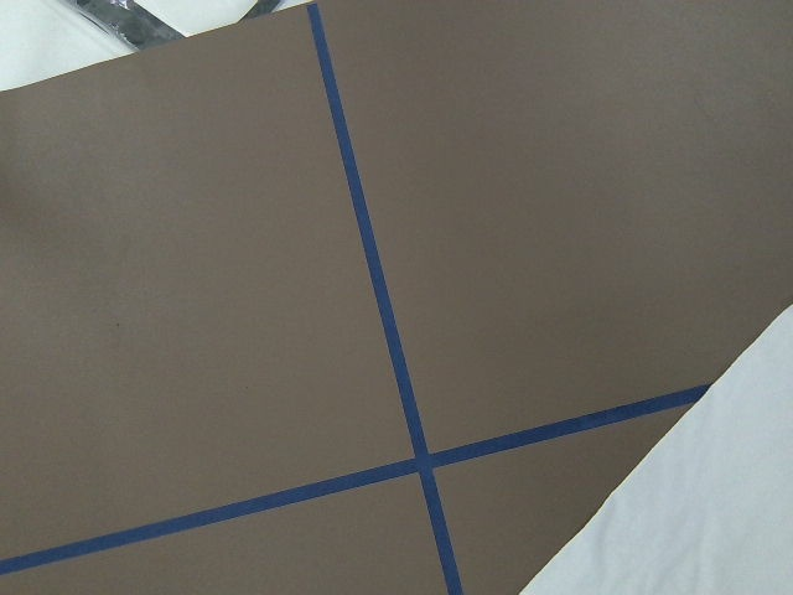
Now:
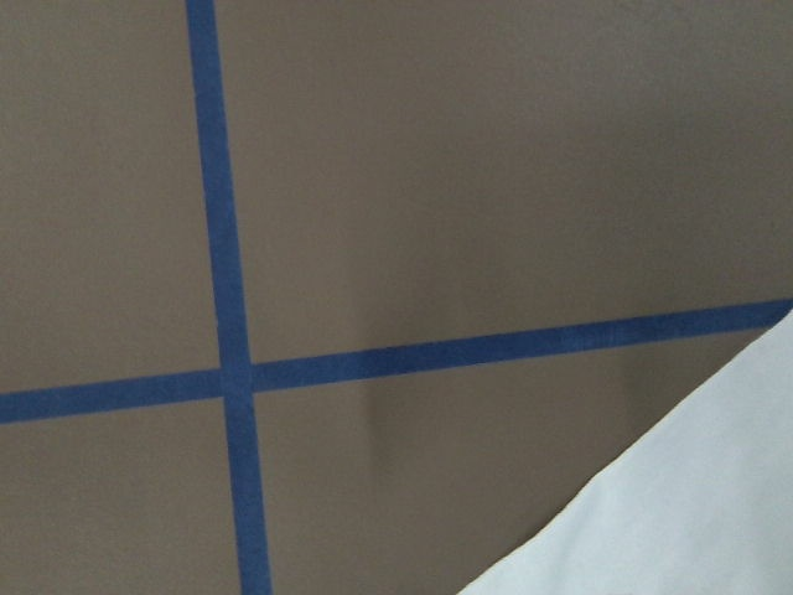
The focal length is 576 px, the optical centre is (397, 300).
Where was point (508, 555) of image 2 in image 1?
[571, 539]
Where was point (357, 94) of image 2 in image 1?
[458, 315]
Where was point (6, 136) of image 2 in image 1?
[305, 362]
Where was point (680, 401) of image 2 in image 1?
[653, 448]
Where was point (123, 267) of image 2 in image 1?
[363, 415]
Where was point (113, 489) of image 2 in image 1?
[374, 521]
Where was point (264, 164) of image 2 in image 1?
[420, 356]
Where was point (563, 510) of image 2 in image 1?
[597, 513]
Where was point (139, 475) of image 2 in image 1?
[384, 514]
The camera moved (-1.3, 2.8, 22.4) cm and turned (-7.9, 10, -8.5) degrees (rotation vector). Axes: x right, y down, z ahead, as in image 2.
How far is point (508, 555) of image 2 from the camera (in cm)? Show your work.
Match in image 1: (571, 539)
Lens distortion: small
With the camera's turn undone = (571, 539) rotated by (7.9, -10, 8.5) degrees = (432, 459)
Disparity in y = 459 - 555 = -96 px
Pixels from centre = 459 - 300 = 159 px
Depth = (focal length * move down - pixels from centre * move ahead) / disparity = (576 * 2.8 - 159 * 22.4) / (-96) = (1612.8 - 3561.6) / (-96) = -1948.8 / (-96) = 20.3 cm
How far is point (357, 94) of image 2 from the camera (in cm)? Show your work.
Match in image 1: (458, 315)
Lens distortion: small
With the camera's turn undone = (458, 315) rotated by (7.9, -10, 8.5) degrees = (360, 237)
Disparity in y = 237 - 94 = 143 px
Pixels from centre = 237 - 300 = -63 px
Depth = (focal length * move down - pixels from centre * move ahead) / disparity = (576 * 2.8 - (-63) * 22.4) / 143 = (1612.8 - (-1411.2)) / 143 = 3024 / 143 = 21.1 cm
